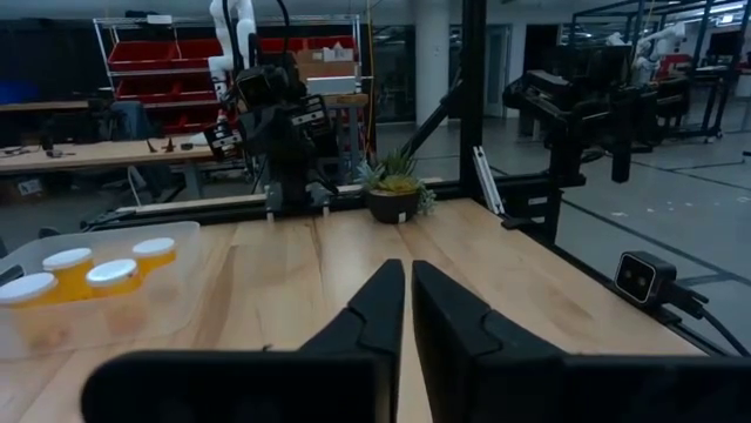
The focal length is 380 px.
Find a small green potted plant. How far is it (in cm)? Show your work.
Pixel: (400, 197)
Edge pixels: (387, 157), (407, 219)
Size in the image = sqrt((407 - 387)**2 + (219 - 157)**2) = 65 px
Physical size ~ 12.2 cm
Distance = focal length * physical size / size in the image = 380 * 12.2 / 65 = 71.3 cm
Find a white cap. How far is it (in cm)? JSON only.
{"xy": [72, 257], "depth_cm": 43.0}
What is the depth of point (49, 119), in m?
3.144
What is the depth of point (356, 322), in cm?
6.9
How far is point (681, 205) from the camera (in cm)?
307.6
